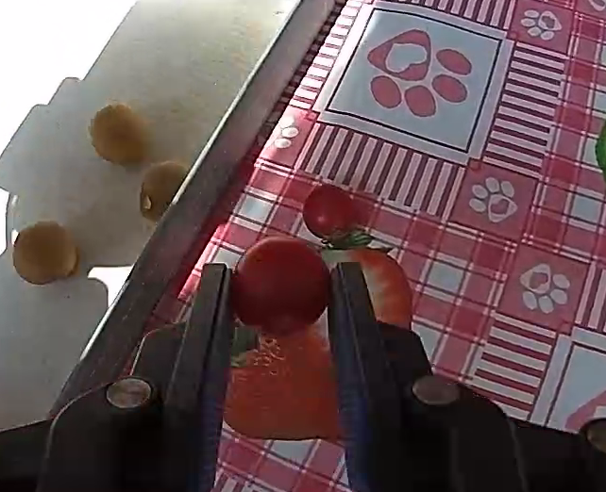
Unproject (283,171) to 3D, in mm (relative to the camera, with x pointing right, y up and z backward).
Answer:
(-8, 31, -240)

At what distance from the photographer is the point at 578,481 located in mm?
66

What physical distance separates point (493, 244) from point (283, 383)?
0.307 ft

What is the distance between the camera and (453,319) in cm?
20.8

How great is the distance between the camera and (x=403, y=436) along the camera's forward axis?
7.4 cm

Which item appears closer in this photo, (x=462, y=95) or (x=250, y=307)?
(x=250, y=307)

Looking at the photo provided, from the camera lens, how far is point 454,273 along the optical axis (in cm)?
21.3

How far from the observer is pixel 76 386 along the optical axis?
19.3 cm

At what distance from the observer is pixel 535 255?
0.687 feet

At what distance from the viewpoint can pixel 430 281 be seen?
214mm

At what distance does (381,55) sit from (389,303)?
11.2cm

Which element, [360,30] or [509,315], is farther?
[360,30]

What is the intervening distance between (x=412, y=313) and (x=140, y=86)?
0.163 meters

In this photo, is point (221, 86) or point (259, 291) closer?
point (259, 291)

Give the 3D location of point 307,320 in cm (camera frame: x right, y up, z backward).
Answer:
(0.1, -1.6, -12.4)

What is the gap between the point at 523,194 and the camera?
218 mm

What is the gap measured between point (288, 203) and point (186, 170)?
0.043 m
